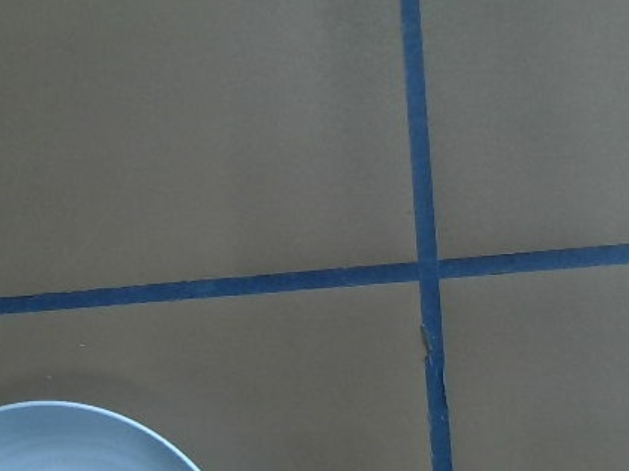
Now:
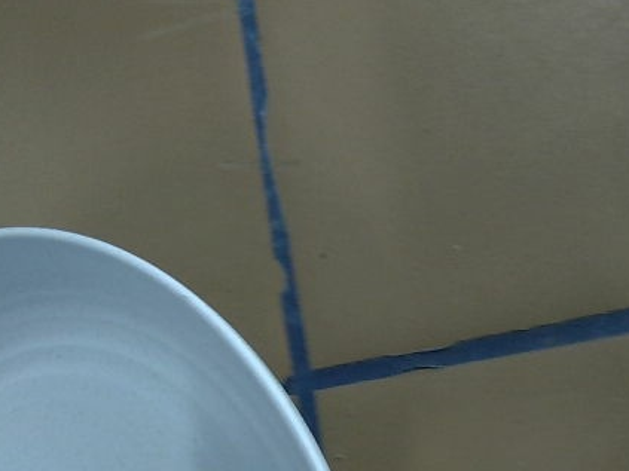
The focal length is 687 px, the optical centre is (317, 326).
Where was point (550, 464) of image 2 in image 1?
out of view
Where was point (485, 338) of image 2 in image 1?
out of view
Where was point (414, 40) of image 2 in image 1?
out of view
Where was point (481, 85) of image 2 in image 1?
out of view
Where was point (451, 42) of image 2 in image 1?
out of view
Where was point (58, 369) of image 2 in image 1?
out of view
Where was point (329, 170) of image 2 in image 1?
out of view
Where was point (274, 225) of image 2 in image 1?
out of view
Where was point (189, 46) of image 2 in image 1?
out of view
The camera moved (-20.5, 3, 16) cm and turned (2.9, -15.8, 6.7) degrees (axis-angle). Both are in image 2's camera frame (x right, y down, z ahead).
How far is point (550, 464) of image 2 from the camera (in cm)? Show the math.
In image 1: out of view, so can't triangulate
Depth by eye ≈ 28.2 cm
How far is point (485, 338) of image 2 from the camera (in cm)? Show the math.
In image 1: out of view, so can't triangulate
Depth by eye ≈ 29.7 cm
